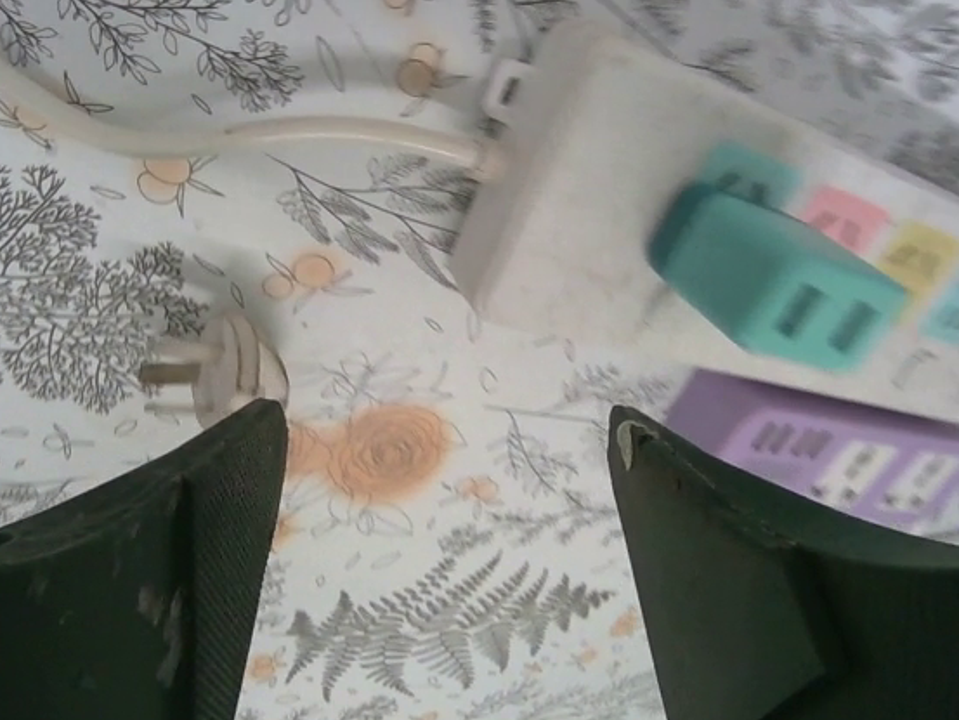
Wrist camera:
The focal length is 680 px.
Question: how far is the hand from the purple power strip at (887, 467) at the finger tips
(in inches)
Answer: 9.3 in

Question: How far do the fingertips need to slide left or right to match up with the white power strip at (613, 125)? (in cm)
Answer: right: 4.0 cm

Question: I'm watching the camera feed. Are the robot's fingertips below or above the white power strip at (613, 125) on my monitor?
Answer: below

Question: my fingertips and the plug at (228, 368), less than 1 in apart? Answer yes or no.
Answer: no

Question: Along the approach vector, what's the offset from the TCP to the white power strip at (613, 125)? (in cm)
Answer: 6.1 cm

